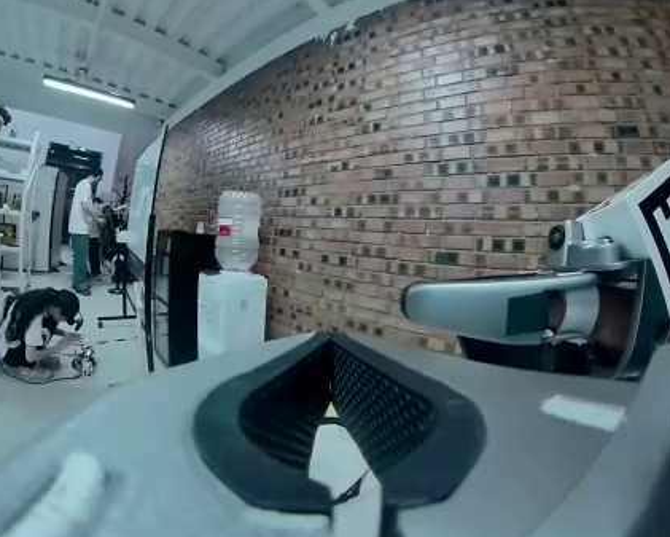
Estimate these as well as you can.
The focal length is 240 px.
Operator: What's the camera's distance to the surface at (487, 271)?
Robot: About 83 cm from the camera.
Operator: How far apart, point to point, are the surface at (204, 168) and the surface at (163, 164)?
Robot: It comes to 142 cm.
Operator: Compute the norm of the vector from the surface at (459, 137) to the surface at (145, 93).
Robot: I'd say 389 cm.
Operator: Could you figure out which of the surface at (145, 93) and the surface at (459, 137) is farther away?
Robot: My answer is the surface at (145, 93).
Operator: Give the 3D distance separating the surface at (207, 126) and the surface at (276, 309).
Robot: approx 191 cm
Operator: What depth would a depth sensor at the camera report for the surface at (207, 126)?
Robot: 191 cm from the camera.
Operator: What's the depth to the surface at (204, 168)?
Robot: Approximately 193 cm.
